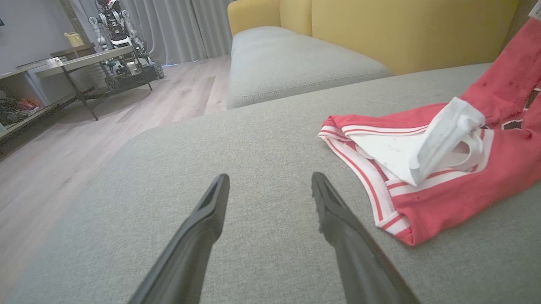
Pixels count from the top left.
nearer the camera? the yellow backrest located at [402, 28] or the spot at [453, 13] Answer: spot at [453, 13]
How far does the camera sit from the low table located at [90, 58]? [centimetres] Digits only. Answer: 161.6
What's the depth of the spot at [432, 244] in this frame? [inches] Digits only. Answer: 7.1
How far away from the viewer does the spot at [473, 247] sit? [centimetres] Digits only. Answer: 17.4
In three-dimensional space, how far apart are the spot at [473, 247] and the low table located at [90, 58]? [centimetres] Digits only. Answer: 235.0
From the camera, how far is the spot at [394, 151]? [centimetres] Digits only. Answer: 22.6
